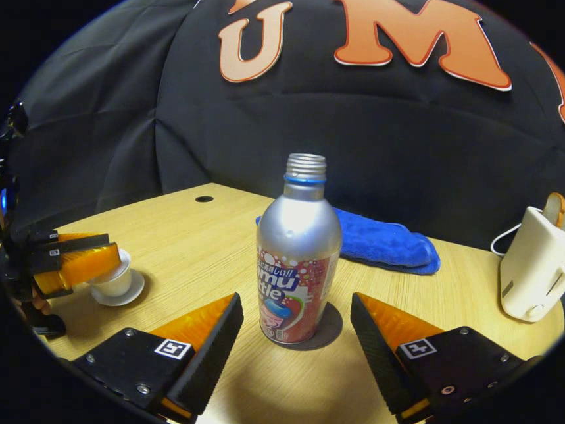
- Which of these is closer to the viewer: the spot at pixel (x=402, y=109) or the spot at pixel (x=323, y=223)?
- the spot at pixel (x=323, y=223)
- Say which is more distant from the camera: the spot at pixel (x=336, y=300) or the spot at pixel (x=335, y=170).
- the spot at pixel (x=335, y=170)
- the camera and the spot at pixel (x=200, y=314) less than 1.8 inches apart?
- no
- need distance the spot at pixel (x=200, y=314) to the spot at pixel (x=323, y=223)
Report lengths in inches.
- 3.9 inches
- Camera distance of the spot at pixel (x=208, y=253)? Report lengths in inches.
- 12.8 inches
